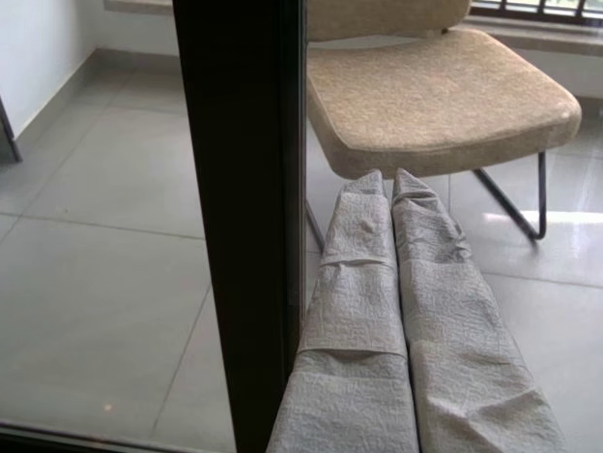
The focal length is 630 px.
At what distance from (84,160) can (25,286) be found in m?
0.498

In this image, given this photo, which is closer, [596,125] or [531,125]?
[531,125]

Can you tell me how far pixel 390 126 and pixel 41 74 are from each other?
47.83 inches

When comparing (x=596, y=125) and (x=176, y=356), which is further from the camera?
(x=596, y=125)

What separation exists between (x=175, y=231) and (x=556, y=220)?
105.9 centimetres

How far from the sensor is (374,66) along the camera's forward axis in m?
1.631

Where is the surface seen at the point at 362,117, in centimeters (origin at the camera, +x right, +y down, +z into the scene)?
(14.7, -24.0, 141.6)

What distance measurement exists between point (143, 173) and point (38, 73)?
0.477 metres

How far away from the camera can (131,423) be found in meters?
1.324

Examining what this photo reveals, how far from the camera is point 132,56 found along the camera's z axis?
2340mm

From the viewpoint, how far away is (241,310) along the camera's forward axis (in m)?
0.681

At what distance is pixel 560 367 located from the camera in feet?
4.557

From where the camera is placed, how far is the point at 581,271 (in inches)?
62.99

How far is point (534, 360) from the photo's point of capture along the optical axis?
4.613 ft

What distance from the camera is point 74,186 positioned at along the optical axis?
1.867 meters

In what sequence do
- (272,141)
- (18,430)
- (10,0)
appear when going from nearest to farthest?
(272,141), (18,430), (10,0)

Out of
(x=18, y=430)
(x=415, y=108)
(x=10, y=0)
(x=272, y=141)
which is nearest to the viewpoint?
(x=272, y=141)

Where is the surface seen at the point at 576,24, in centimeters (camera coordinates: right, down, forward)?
(91.4, -66.1, 202.4)

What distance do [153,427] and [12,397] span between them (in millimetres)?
321

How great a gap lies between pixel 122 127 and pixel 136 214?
42.3 centimetres

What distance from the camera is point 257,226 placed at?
0.594 meters

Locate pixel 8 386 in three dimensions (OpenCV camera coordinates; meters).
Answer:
(-0.626, 0.348, 1.394)

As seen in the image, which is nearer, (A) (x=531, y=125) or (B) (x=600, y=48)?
(A) (x=531, y=125)
